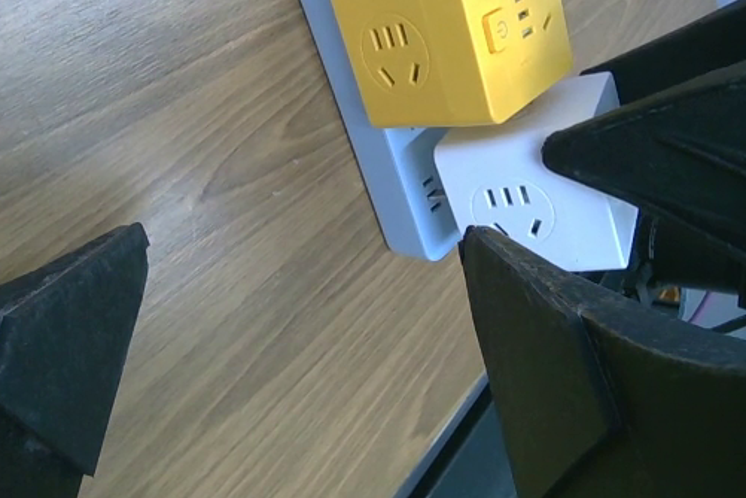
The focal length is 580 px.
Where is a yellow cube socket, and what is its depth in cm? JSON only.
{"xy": [457, 30], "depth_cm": 18.5}
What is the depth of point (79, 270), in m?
0.111
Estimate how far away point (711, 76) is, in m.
0.163
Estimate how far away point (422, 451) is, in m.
0.299
